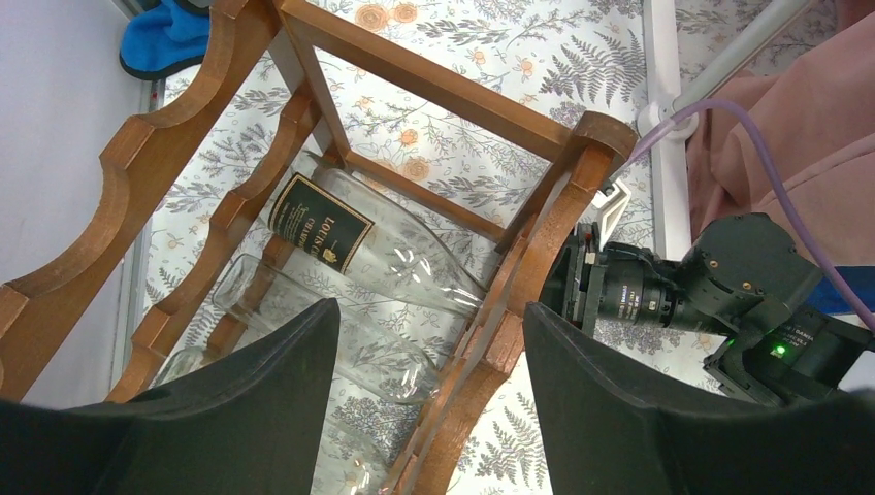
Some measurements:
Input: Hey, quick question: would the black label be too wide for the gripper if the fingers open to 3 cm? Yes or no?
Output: Yes.
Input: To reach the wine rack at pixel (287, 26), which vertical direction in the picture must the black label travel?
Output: Up.
